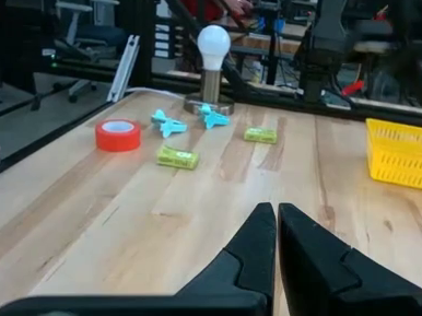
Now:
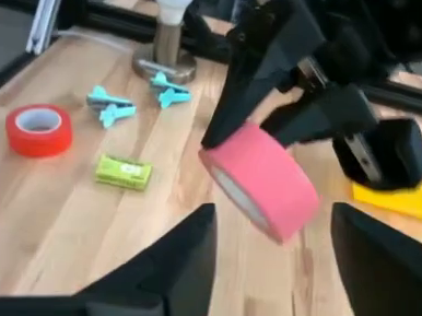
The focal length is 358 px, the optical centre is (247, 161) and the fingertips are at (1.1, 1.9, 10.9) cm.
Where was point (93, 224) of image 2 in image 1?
[155, 185]
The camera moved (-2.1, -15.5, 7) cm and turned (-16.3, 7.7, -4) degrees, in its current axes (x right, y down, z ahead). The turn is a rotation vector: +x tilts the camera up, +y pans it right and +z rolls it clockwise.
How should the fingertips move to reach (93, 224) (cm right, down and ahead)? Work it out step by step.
Match in image 1: (155, 185)
Lens distortion: small
Without the rotation = (155, 185) rotated by (16.3, -7.7, 4) degrees = (100, 72)
Disparity in y = 72 - 224 = -152 px
Pixels from centre = 72 - 161 = -89 px
Depth = (focal length * move down - pixels from centre * move ahead) / disparity = (358 * (-15.5) - (-89) * 7) / (-152) = (-5549 - (-623)) / (-152) = -4926 / (-152) = 32.4 cm
Right of the camera: about -14.1 cm
Down from the camera: about 5.8 cm
Offset = (right, down, depth) - fingertips = (-14.1, 5.8, 32.4) - (1.1, 1.9, 10.9) = (-15.2, 3.9, 21.5) cm
Between the fingers? no
